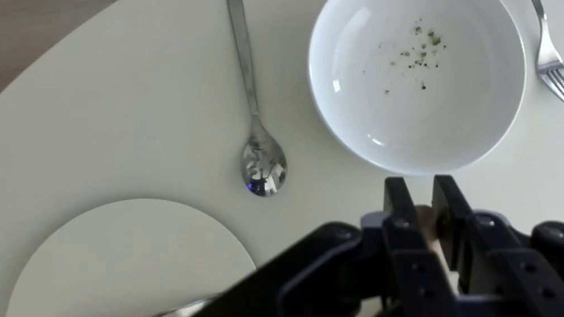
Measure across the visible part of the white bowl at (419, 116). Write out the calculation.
Actual size ≈ 17.8 cm
Opposite edges: (309, 67), (524, 67)
Apparent size = 524 - 309 = 215 px
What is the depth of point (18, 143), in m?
0.349
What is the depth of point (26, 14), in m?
1.007
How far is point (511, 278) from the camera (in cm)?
9.4
